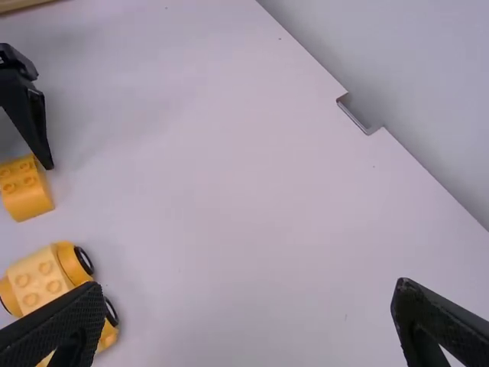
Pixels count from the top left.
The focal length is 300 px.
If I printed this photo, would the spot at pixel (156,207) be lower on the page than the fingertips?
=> No.
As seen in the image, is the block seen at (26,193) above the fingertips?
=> Yes.
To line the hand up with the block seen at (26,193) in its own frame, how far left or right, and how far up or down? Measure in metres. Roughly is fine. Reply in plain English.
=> The alignment correction needed for the block seen at (26,193) in gripper coordinates is 0.20 metres to the left and 0.05 metres down.
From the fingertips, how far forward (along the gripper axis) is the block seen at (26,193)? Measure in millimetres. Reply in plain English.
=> The approach-axis offset between the TCP and the block seen at (26,193) is 163 millimetres.
